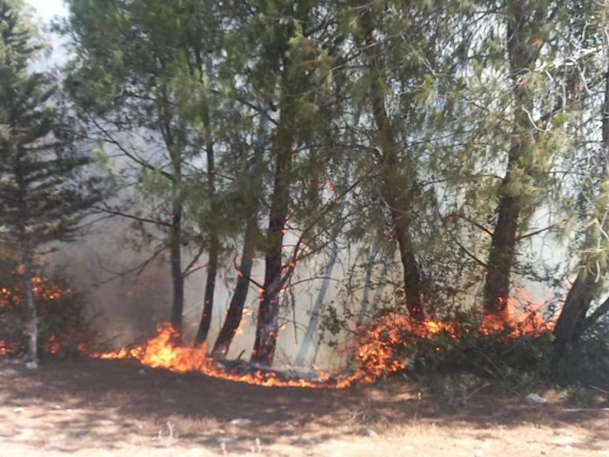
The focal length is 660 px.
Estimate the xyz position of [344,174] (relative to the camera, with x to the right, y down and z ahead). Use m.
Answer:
(0.49, -0.66, 7.95)

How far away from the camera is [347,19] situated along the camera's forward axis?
7.12 metres

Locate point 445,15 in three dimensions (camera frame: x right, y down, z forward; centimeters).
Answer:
(151, -228, 702)

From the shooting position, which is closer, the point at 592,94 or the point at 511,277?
the point at 592,94

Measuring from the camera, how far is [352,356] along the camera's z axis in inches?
386

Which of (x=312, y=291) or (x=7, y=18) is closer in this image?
(x=7, y=18)

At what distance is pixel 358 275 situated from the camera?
376 inches

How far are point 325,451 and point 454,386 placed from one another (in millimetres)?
2429

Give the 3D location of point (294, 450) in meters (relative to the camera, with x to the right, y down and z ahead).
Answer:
(-0.09, 1.95, 5.76)

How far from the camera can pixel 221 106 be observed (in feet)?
24.8

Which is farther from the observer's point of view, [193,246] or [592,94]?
[193,246]

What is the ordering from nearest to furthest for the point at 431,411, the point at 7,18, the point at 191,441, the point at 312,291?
the point at 191,441, the point at 431,411, the point at 7,18, the point at 312,291

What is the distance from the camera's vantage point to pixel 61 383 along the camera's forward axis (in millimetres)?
8376

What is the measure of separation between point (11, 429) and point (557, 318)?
652cm

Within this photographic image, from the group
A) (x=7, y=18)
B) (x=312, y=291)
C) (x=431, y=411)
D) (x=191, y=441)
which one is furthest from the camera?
(x=312, y=291)

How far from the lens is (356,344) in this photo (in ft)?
32.0

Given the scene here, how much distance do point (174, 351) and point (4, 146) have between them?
4536mm

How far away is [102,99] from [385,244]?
4.48 m

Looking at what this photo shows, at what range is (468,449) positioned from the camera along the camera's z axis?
5791 mm

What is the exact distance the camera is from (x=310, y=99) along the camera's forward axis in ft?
24.5

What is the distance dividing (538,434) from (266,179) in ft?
13.3

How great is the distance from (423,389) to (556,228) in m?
3.17

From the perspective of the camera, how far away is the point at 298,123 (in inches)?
304
